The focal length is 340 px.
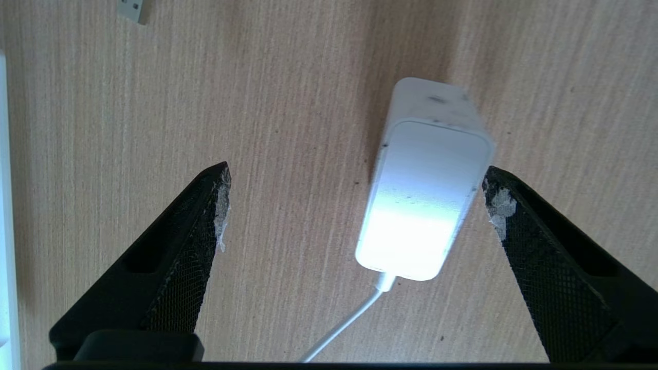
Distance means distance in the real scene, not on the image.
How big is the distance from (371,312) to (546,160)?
11.1 centimetres

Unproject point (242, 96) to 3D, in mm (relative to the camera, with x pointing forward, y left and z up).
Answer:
(165, 43, 47)

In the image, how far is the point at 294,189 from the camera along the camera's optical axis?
0.168m

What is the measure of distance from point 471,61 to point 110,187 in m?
0.196

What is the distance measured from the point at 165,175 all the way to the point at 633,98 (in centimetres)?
22.3

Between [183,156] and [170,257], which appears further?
[183,156]

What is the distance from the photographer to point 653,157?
14.2cm

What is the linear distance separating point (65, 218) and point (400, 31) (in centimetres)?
20.9

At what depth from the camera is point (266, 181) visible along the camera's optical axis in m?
0.170

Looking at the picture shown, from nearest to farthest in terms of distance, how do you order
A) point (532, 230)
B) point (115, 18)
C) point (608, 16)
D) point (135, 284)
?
point (135, 284) → point (532, 230) → point (608, 16) → point (115, 18)

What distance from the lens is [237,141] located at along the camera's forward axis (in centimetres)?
16.9

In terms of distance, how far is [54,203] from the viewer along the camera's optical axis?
190 mm

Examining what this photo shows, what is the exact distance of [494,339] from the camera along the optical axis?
0.543 ft

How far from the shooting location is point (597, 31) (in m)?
0.139

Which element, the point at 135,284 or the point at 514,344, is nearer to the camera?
the point at 135,284

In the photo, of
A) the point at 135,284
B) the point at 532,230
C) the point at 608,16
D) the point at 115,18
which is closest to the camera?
the point at 135,284

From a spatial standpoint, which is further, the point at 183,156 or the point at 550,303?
the point at 183,156

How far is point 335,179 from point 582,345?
4.49 inches

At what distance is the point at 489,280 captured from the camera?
0.161 m

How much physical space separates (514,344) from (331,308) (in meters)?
0.093

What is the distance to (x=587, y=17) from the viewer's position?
0.454 feet

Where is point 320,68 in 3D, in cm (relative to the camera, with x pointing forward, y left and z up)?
(15.8, 0.4, 5.8)

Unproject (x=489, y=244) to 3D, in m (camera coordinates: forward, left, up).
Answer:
(0.158, -0.077, -0.026)
